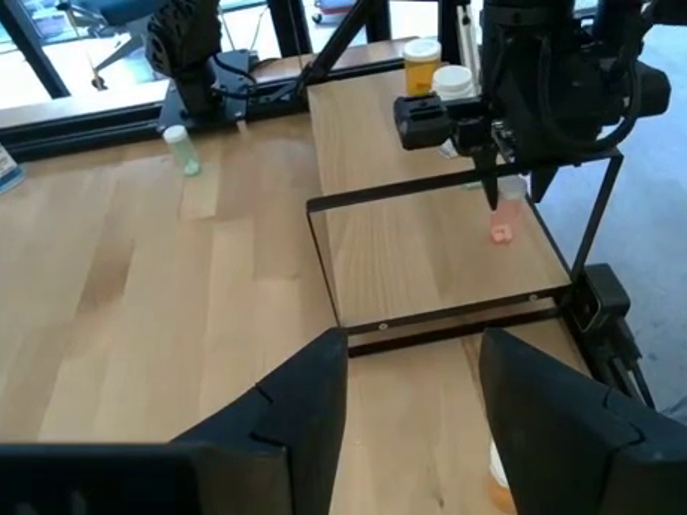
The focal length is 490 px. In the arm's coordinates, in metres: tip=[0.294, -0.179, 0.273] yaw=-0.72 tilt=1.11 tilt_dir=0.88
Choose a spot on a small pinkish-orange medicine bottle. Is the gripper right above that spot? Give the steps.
Small pinkish-orange medicine bottle: pixel (501, 232)
Where the gripper would land: below the image
Offset right in the image ≈ 0.097 m
Offset up in the image ≈ 0.273 m
Image right, in the arm's axes = (cos(yaw), sin(yaw)) = (cos(-0.72), sin(-0.72)) = (0.752, -0.659)
Image up, in the arm's axes = (-sin(yaw), cos(yaw)) = (0.659, 0.752)
Move = offset right · image right + offset up · image up = 0.097 · (0.752, -0.659) + 0.273 · (0.659, 0.752) = (0.253, 0.141) m
Goal = tip + move = (0.294, -0.179) + (0.253, 0.141) = (0.547, -0.038) m
Length of the move = √(0.253² + 0.141²) = 0.290 m
Lined up (within 0.02 m)? 0.290 ≥ 0.02, so no
